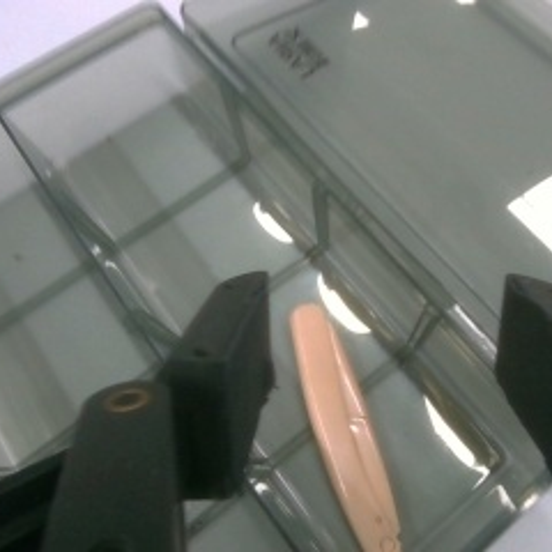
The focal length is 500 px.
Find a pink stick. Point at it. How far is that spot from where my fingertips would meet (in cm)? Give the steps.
Where the fingertips would meet: pixel (379, 305), depth ≈ 11.2 cm
Pink stick: pixel (346, 426), depth ≈ 15.3 cm
Forward = object depth - fingertip depth = 15.3 - 11.2 = 4.1 cm
Right of the fingertips ≈ -0.7 cm
Down from the fingertips ≈ 3.9 cm
Straight-line distance = √(forward² + right² + down²) = √(4.1² + (-0.7)² + 3.9²) = 5.7 cm
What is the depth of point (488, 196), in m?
0.19
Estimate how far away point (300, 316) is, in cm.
16.5
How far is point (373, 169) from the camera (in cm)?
19.7
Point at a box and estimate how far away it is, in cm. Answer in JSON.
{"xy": [60, 231], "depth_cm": 18.7}
